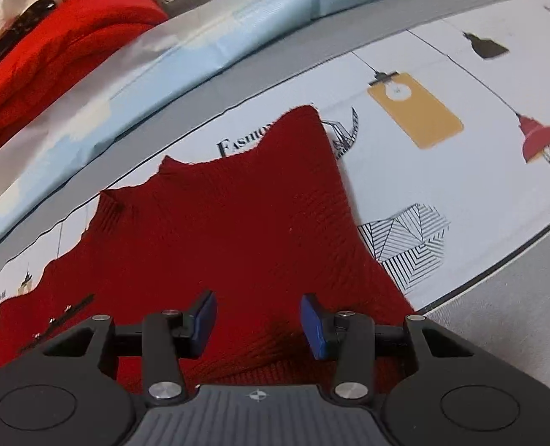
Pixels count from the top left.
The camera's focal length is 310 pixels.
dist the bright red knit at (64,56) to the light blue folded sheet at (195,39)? roughly 0.280 m
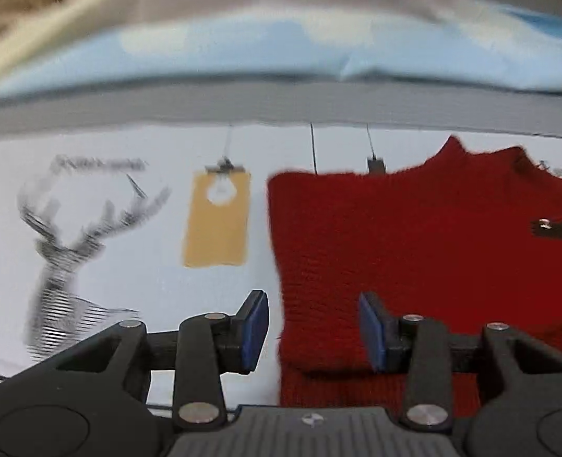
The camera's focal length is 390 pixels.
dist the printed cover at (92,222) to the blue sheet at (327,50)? roughly 0.408 m
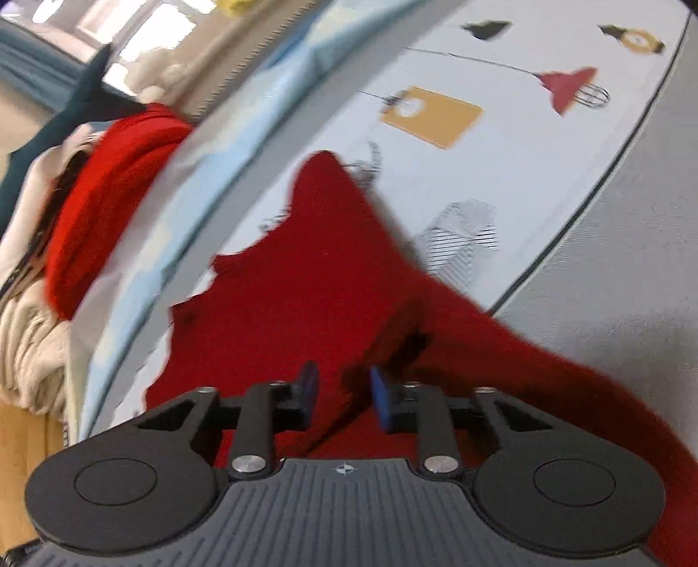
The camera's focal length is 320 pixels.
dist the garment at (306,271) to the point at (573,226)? roughly 0.191 m
